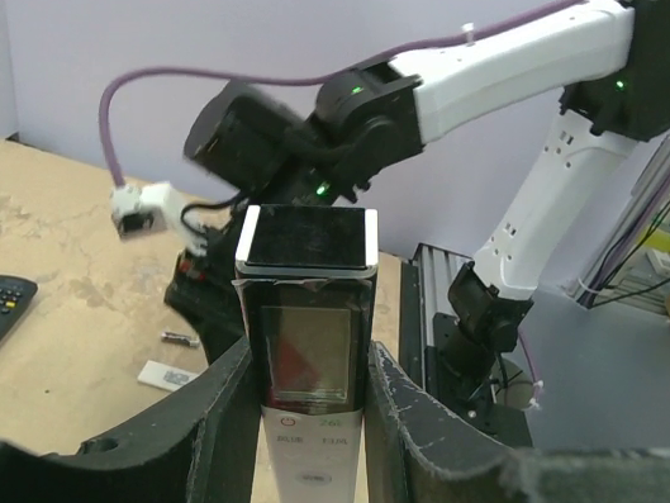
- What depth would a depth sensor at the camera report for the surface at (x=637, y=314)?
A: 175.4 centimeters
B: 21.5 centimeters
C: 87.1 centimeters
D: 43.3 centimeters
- C
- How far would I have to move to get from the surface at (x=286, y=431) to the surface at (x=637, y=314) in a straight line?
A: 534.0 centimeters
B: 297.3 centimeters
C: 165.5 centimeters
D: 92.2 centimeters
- D
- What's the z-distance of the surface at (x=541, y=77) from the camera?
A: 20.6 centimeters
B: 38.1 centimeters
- B
